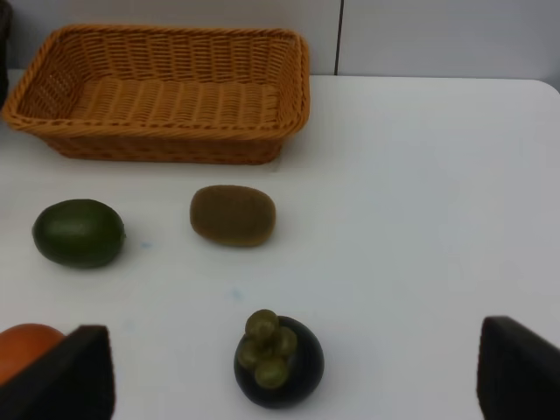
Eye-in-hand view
The surface at [281, 106] sits deeper in the scene than the mangosteen near [278, 360], by 24.7 cm.
The z-distance from the camera to the surface at [98, 90] is 63.6 cm.
The distance from the camera to the surface at [55, 59] is 59.2 cm.
The camera sees the surface at [528, 37] at a depth of 61.1 cm.
Judging by eye, the surface at [437, 231] is 48.1 cm from the camera.
Of the surface at [101, 294] and the surface at [276, 108], the one farther from the camera is the surface at [276, 108].
The 3D distance between the mangosteen near [278, 360] and the surface at [98, 90] comes to 43.6 cm.
The straight-line distance between the surface at [281, 106] and the surface at [528, 37] is 29.6 cm.
